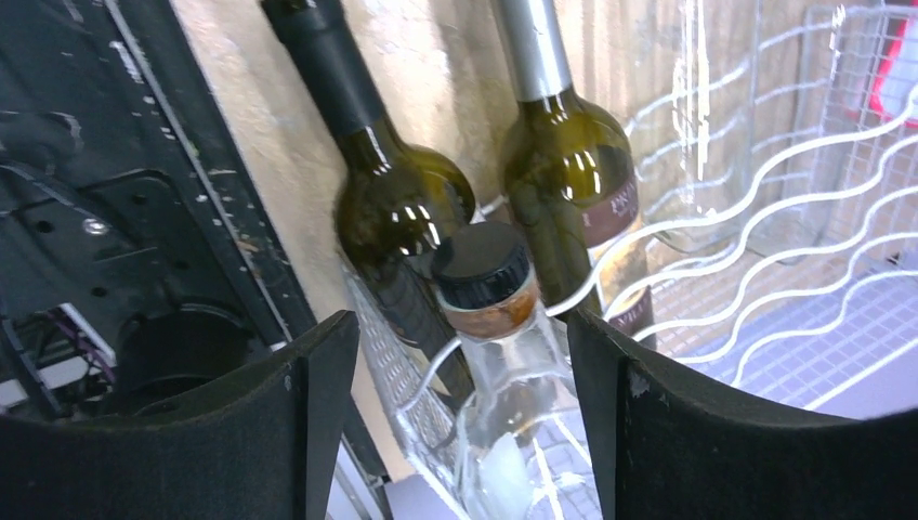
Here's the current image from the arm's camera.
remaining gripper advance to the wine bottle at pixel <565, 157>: 11 centimeters
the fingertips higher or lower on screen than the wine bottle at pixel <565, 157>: Lower
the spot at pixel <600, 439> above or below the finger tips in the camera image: Below
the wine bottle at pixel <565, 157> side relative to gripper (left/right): Right
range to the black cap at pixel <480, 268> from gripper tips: 3 centimeters
